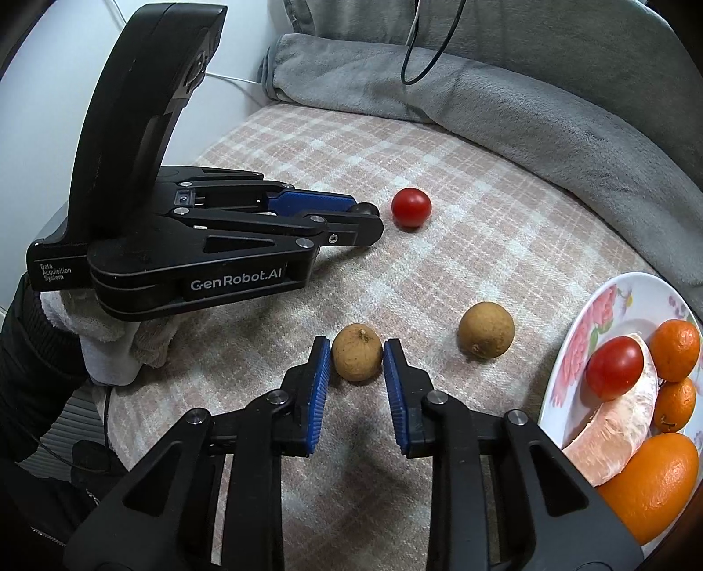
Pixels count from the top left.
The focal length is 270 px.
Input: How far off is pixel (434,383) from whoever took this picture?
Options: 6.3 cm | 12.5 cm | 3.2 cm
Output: 12.5 cm
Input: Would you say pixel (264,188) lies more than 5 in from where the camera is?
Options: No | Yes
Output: Yes
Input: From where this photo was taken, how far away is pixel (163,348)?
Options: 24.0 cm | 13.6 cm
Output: 13.6 cm
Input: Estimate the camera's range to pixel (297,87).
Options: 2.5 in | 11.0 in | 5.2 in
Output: 11.0 in
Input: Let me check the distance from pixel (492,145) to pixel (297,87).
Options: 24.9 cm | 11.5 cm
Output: 24.9 cm
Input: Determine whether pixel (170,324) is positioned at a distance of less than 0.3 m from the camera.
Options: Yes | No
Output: Yes
